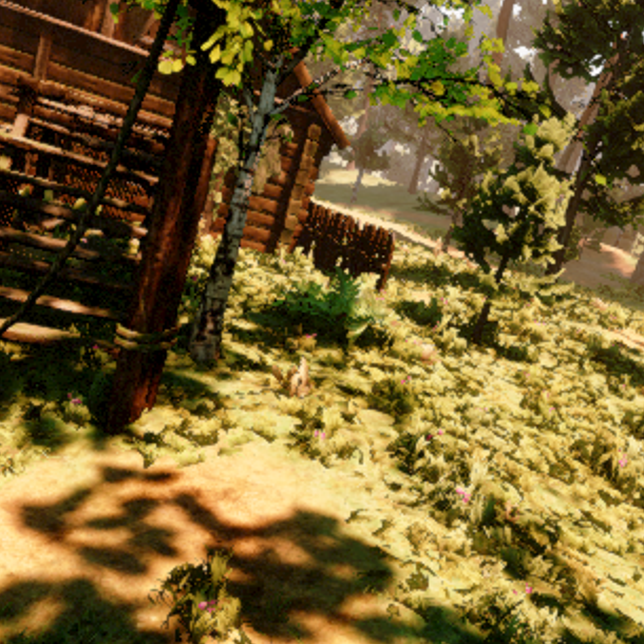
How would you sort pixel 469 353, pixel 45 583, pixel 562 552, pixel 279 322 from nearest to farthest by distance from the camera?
pixel 45 583 → pixel 562 552 → pixel 279 322 → pixel 469 353

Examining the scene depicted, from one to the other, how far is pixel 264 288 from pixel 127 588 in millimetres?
5815

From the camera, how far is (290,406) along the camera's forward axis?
5823 mm

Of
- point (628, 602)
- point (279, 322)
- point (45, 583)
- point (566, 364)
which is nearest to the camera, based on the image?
point (45, 583)

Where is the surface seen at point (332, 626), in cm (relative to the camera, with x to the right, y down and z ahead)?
(7, 158, 343)

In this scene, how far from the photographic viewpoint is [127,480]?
4480mm

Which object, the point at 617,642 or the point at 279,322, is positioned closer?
the point at 617,642

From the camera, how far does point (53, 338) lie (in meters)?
6.01

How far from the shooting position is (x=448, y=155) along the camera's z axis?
89.7ft

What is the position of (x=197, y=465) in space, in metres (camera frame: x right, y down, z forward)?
(-0.86, 1.02, 4.79)

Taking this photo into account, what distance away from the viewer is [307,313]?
8.24 meters

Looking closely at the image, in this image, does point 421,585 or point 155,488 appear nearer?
point 421,585

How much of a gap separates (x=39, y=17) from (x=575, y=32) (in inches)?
438

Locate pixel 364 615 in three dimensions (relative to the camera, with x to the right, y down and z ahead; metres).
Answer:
(0.24, 1.57, 3.53)

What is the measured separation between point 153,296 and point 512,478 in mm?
3367

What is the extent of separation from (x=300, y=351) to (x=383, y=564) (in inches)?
141

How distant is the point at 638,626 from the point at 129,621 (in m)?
3.08

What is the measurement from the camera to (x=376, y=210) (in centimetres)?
4338

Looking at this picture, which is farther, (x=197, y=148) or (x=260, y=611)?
(x=197, y=148)

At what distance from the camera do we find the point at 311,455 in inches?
201

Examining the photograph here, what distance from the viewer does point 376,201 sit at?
47.0 m

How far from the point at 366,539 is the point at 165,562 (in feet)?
4.15

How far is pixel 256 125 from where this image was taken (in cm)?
606
